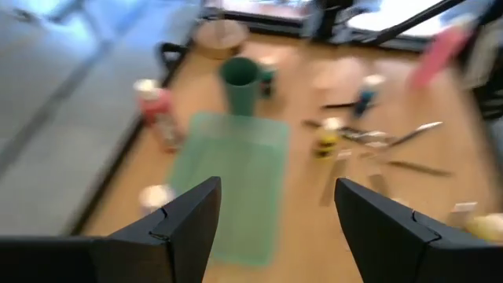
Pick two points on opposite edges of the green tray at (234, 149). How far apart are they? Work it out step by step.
True size ≈ 25.6 cm
Edges: (215, 258), (235, 116)
Apparent size = √((235 - 215)² + (258 - 116)²) = 143 px
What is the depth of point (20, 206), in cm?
130.6
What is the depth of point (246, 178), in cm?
48.6
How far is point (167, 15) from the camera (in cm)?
238.6
